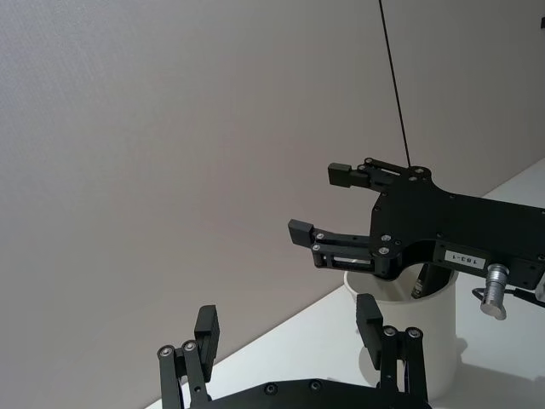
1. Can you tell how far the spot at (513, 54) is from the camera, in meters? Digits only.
0.579
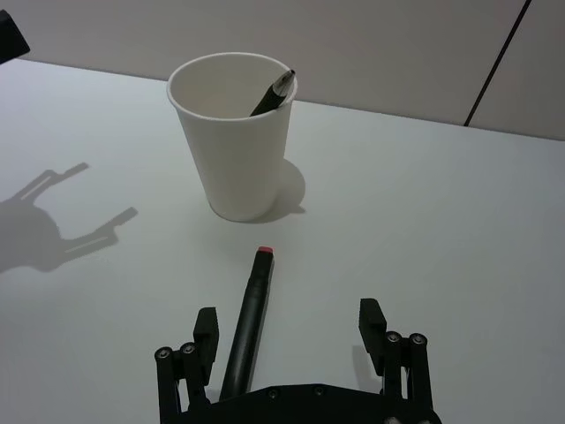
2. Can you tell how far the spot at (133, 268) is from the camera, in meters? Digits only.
0.270
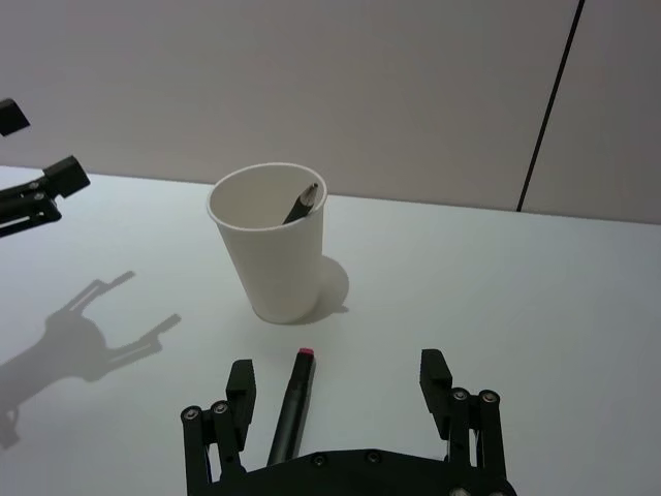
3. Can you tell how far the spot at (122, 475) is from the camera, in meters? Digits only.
0.263
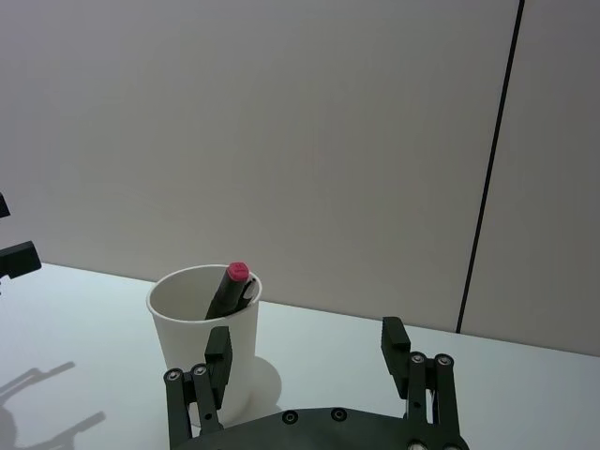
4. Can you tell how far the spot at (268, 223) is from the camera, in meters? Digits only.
0.434
